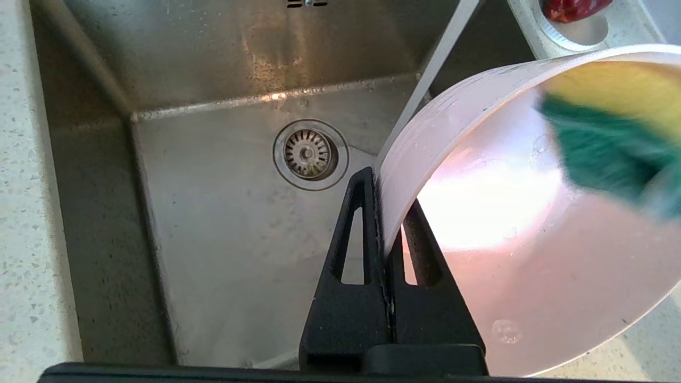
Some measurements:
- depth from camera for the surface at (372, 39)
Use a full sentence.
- The distance from the camera to the surface at (372, 39) is 48.5 centimeters.
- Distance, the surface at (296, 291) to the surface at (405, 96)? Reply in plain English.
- Straight-line distance, the surface at (296, 291) to the surface at (405, 96): 36.7 centimeters.
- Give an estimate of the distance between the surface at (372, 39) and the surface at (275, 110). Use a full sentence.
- The 3D distance between the surface at (372, 39) and the surface at (275, 110) comes to 17.8 centimeters.
